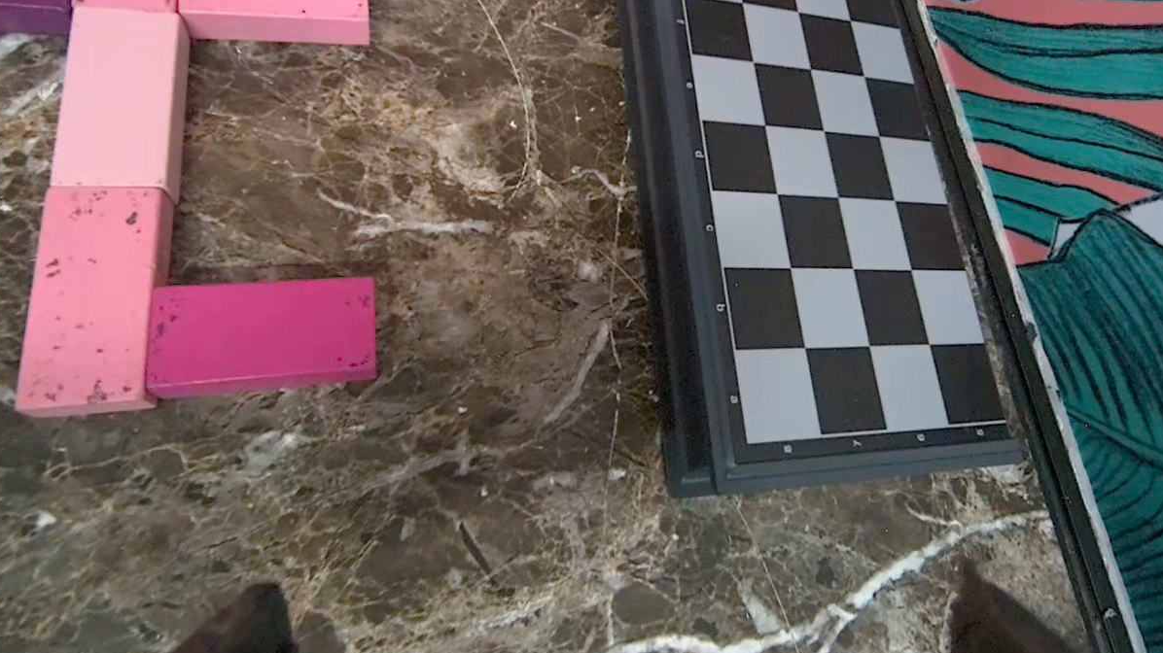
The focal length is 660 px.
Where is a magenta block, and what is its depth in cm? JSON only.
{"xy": [270, 335], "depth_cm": 19.7}
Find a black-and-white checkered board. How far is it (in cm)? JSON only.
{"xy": [861, 356], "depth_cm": 23.6}
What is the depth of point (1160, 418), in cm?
32.8
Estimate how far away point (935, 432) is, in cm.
23.7
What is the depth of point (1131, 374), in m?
0.34
